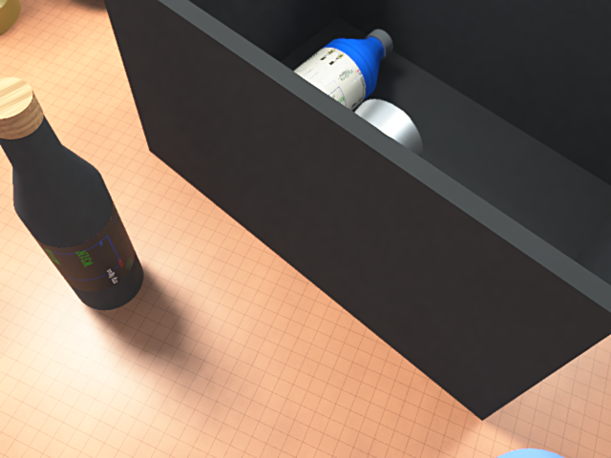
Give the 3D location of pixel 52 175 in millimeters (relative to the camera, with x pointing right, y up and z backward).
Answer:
(-155, 33, -352)

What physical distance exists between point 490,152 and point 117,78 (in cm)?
40.9

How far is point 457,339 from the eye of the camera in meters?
0.400

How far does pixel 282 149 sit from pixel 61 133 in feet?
1.017

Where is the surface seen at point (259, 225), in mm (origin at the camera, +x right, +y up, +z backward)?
(-41, 3, -513)

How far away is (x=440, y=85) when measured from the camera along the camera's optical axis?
0.644m

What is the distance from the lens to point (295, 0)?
1.966ft

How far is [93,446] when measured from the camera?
44.1cm

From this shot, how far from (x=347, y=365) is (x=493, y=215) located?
0.227m

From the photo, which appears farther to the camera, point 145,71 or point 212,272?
point 212,272

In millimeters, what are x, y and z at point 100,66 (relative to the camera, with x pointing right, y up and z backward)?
(-228, 181, -638)

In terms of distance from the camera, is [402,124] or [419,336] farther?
[402,124]

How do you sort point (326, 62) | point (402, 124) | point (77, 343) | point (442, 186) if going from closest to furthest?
point (442, 186), point (77, 343), point (402, 124), point (326, 62)

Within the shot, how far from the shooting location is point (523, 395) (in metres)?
0.476

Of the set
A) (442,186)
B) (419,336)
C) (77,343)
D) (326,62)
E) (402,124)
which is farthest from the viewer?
(326,62)

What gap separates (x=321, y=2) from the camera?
25.26 inches

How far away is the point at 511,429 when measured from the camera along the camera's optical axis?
0.462 metres

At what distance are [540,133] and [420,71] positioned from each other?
0.150 metres

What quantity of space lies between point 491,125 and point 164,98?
0.348 meters

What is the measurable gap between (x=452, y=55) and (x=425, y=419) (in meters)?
0.376

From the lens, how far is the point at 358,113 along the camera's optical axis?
0.533 metres

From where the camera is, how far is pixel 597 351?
498mm

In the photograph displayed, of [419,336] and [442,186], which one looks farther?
[419,336]
